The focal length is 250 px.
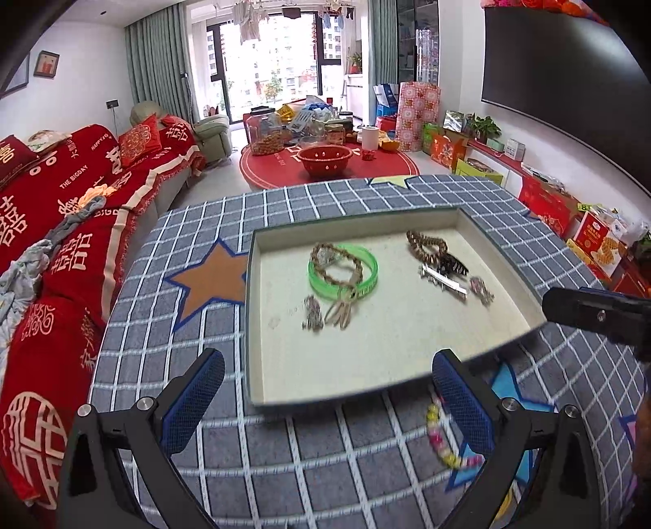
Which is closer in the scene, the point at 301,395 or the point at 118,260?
the point at 301,395

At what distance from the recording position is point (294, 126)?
1099mm

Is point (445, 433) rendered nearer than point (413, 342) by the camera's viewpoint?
Yes

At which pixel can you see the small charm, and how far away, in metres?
(312, 311), 0.231 metres

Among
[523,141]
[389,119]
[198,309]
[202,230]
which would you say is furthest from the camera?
[389,119]

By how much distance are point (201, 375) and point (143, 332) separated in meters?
0.22

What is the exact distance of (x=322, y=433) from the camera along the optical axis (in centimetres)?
16.3

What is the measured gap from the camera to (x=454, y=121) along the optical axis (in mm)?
1982

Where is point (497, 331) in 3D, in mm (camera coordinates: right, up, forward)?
(173, -55, 213)

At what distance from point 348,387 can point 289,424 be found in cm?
5.6

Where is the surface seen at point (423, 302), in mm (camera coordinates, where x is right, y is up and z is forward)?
(97, -25, 244)

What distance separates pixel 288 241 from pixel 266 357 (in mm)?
153

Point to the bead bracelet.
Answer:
(442, 438)

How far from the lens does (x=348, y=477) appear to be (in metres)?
0.14

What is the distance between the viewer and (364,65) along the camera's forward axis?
2449mm

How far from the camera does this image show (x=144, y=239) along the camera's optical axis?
970 mm

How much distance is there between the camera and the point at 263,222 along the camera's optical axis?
36.7 centimetres

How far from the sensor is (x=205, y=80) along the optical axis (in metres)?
2.60

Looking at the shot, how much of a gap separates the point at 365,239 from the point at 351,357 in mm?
165
